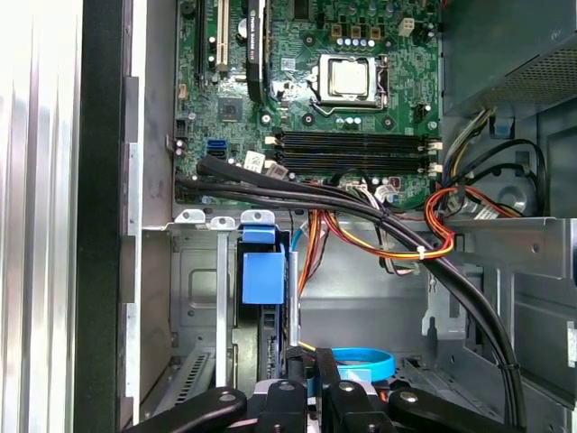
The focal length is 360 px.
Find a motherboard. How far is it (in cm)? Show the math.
Position in the image: (299, 90)
Edges: (176, 103), (438, 103)
Span in the image = 438 - 176 = 262 px
Real span ≈ 24.7 cm
Distance from the camera = focal length × real span / span in the image = 360 × 24.7 / 262 = 33.9 cm
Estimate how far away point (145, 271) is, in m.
0.26
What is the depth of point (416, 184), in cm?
33.7
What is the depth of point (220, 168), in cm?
26.0
